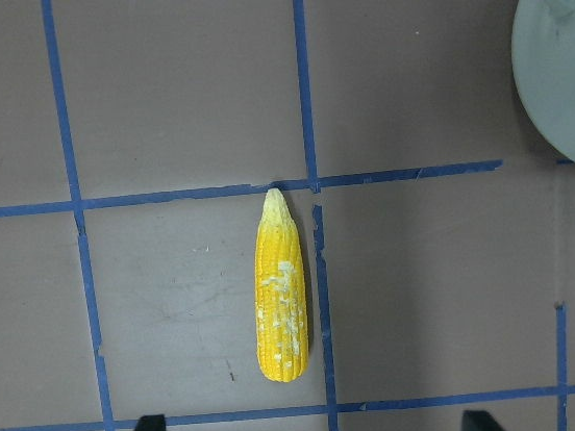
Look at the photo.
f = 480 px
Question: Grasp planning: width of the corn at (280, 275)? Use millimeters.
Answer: 44 mm

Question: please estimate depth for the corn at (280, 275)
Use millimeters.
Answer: 435 mm

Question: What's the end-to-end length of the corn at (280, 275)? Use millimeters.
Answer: 179 mm

